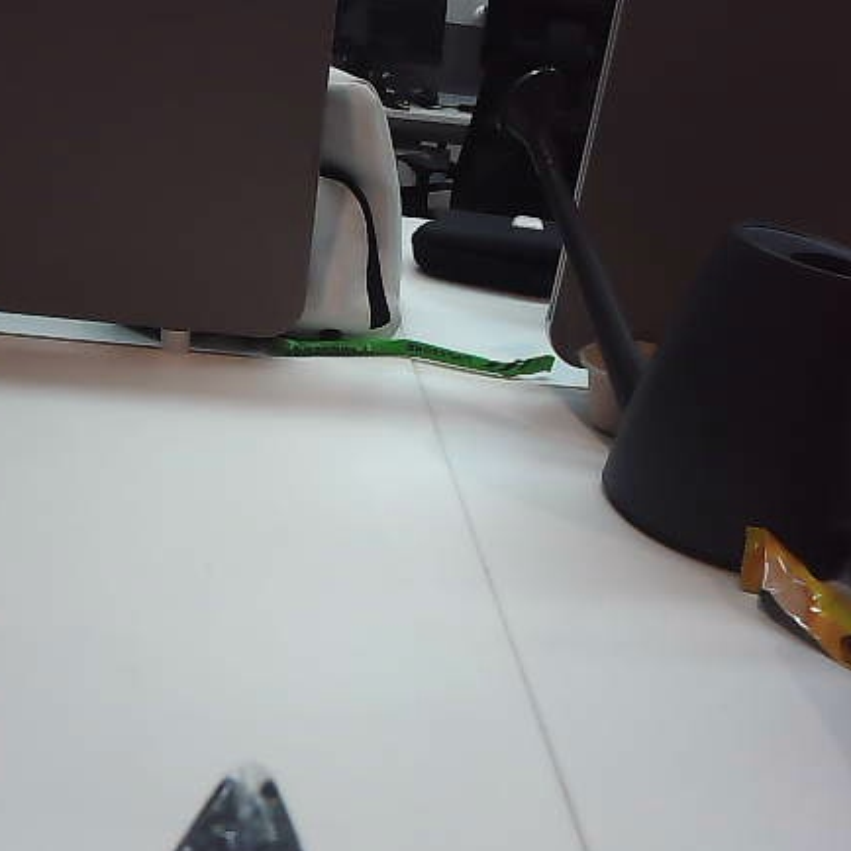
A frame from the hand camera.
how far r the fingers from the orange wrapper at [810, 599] 17.3 in
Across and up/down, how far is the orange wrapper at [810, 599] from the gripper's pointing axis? right: 9.7 in, then down: 8.9 in
